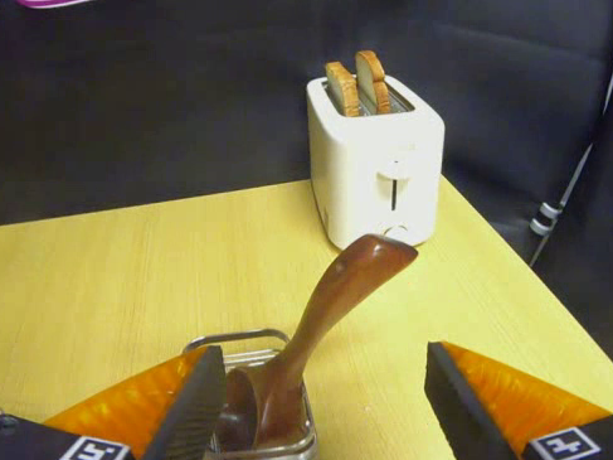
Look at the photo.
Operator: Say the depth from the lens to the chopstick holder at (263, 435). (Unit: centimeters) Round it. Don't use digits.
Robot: twenty-one centimetres
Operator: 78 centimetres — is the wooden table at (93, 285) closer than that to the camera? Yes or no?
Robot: yes
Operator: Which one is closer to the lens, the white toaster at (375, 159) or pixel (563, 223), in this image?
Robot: the white toaster at (375, 159)
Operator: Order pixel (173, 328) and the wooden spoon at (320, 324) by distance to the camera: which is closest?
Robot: the wooden spoon at (320, 324)
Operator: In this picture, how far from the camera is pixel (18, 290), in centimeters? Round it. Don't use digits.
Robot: forty-one centimetres
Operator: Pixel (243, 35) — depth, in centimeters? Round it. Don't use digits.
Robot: thirty-nine centimetres
